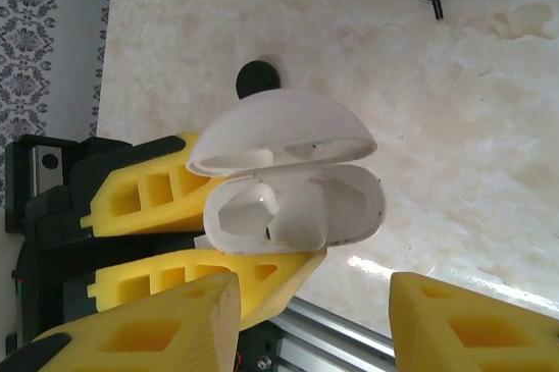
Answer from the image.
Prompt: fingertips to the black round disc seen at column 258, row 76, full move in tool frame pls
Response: Left by 5.2 cm, down by 4.4 cm, forward by 31.6 cm.

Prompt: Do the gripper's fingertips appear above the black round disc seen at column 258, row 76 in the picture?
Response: No.

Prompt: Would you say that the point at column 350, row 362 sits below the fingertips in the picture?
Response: Yes.

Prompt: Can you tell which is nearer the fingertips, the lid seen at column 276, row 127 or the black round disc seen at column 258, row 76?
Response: The lid.

